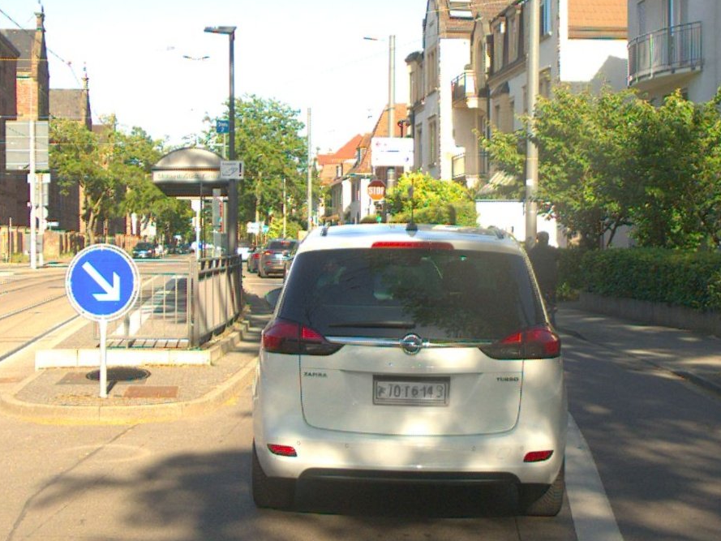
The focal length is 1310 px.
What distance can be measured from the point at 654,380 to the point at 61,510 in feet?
30.2

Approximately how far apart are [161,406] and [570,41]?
37.8 m

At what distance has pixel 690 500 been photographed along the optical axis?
8.21m

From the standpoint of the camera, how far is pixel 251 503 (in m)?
7.84

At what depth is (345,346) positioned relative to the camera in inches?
273

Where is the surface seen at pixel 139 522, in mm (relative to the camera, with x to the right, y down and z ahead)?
(-1228, 1337, 7297)

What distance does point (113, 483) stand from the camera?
8275 millimetres

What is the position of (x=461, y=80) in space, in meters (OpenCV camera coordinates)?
(4.80, -8.62, 62.22)

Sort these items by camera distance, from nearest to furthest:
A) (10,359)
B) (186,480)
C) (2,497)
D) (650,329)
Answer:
(2,497) < (186,480) < (10,359) < (650,329)

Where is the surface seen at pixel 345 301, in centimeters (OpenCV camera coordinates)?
(-8, 16, 702)

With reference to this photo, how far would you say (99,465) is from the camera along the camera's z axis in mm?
9063

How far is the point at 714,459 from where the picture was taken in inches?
379

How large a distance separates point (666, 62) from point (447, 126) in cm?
2892

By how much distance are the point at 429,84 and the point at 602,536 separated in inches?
2416

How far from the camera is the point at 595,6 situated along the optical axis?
47003 millimetres

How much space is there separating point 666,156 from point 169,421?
59.4 feet

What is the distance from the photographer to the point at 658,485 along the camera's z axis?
8644mm

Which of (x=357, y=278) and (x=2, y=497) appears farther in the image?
(x=2, y=497)

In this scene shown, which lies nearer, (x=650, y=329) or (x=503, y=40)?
(x=650, y=329)

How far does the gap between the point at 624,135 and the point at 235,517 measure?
848 inches

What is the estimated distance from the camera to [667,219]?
27.4 meters

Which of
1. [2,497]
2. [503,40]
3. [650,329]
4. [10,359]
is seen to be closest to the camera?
[2,497]

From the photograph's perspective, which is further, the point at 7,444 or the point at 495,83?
the point at 495,83
